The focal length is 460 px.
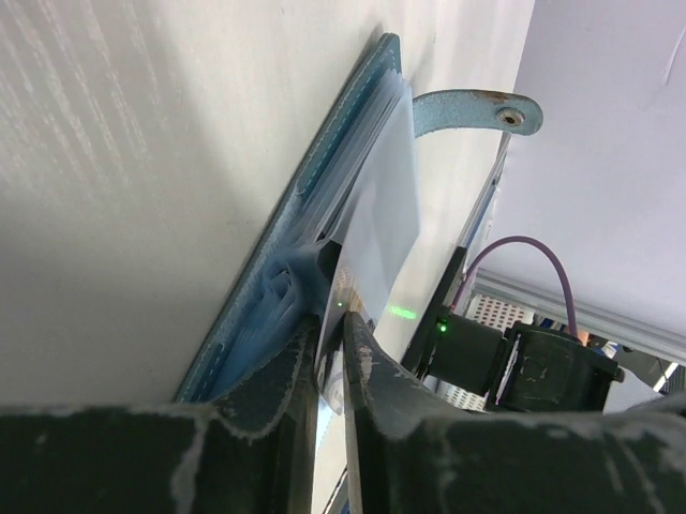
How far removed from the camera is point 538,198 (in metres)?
0.64

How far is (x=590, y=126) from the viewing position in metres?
0.54

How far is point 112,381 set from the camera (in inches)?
3.24

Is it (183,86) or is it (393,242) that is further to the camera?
(393,242)

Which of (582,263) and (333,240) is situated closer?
(333,240)

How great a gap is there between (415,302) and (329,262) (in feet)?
0.75

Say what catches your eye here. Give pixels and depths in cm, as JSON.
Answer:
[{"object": "blue cover", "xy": [301, 214], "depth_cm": 12.5}]

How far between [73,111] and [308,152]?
6.8cm

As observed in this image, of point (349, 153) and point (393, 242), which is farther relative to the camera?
point (393, 242)

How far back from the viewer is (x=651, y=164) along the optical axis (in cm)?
53.8

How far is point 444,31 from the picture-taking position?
19.2 centimetres

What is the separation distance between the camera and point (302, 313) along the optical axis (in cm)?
13.1

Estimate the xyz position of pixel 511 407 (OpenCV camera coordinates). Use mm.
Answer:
(135, 121, 371)

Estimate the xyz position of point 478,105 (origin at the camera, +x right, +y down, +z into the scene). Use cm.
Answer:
(5.0, -5.6, 17.1)

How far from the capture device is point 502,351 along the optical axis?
0.40m

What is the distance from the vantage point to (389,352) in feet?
1.08

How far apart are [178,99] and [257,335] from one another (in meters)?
0.07

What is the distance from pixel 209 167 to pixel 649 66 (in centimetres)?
53.8
